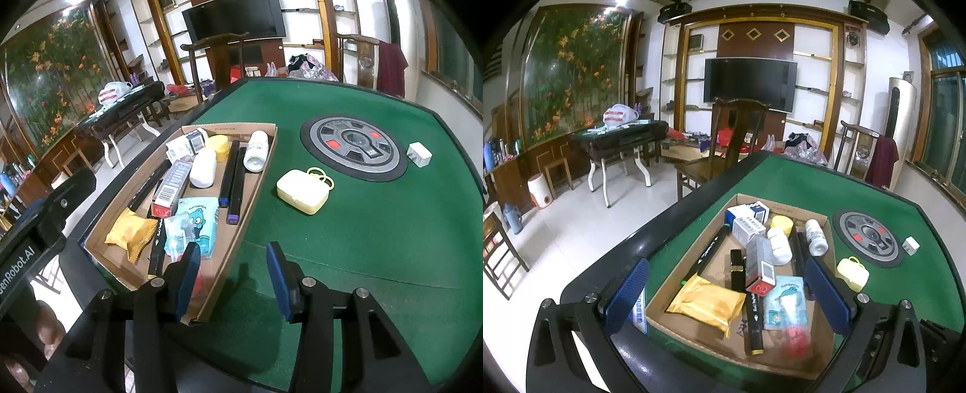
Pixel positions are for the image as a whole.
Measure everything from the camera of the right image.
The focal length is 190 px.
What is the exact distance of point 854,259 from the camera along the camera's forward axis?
0.27 metres

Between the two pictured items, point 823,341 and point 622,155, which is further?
point 622,155

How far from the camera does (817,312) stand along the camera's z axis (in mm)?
189

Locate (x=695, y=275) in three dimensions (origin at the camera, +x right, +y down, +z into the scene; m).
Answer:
(-0.036, 0.085, 0.211)

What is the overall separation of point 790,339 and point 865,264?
22.1cm

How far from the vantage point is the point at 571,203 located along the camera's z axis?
58.91 inches

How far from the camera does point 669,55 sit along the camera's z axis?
6.664 ft

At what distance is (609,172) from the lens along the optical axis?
213.9cm

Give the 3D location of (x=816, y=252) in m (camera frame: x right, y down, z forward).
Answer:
(0.147, 0.074, 0.267)

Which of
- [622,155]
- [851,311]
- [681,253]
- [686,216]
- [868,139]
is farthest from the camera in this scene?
[622,155]

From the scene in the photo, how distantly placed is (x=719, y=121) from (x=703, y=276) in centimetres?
80.9

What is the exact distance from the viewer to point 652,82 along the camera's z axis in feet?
8.11

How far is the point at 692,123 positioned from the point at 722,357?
2836 millimetres

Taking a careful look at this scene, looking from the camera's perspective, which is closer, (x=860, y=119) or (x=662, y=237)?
(x=662, y=237)

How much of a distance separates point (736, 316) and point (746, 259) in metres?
0.08

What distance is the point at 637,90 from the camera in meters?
2.46

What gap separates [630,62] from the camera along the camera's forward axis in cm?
207.1
